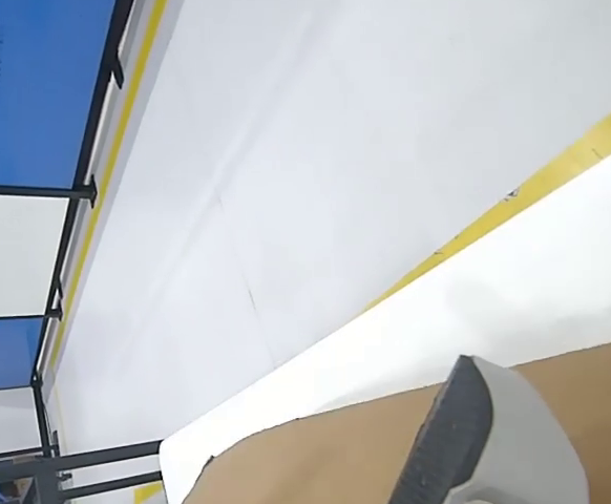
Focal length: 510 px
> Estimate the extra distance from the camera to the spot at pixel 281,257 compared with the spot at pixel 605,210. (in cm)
121.0 cm
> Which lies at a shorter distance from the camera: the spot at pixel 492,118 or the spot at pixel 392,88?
The spot at pixel 492,118
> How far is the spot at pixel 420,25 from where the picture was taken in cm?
108.7 cm
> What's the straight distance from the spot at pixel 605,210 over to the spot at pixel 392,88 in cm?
97.1 cm
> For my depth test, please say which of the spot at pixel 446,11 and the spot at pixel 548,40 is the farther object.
The spot at pixel 446,11
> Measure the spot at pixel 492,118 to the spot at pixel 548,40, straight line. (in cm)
13.5 cm
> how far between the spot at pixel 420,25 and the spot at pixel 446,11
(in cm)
6.2 cm
